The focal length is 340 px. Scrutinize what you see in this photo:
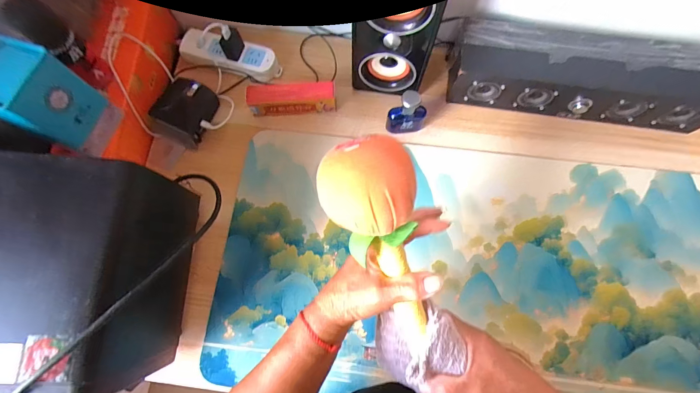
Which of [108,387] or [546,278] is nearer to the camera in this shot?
[108,387]

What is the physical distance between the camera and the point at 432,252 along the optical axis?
512mm

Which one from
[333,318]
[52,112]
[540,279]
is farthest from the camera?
[540,279]

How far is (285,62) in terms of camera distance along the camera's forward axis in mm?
613

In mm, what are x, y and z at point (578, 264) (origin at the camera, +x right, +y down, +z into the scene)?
(338, 102, 505)

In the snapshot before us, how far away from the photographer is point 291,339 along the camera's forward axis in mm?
308

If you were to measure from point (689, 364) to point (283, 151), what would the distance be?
2.148ft

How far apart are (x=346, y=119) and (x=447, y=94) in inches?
7.17

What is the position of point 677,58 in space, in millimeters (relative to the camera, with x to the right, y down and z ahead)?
(491, -208, 511)

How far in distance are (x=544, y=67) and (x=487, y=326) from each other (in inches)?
15.68

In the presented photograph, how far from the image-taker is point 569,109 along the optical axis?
1.794 feet

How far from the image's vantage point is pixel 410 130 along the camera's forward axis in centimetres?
56.1

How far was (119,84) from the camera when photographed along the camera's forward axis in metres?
0.513

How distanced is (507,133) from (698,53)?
0.291 metres

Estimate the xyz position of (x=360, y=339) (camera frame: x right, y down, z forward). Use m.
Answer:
(0.015, 0.201, 0.479)

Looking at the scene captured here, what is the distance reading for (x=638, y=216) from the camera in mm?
528

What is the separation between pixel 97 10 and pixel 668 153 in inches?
37.50

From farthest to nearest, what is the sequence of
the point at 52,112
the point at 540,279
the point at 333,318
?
the point at 540,279 → the point at 52,112 → the point at 333,318

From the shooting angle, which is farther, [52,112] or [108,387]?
[52,112]

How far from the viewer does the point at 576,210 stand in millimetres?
530

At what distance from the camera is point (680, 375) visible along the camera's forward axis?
0.464 m

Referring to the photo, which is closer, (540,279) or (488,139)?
(540,279)

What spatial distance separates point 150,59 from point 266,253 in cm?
37.5
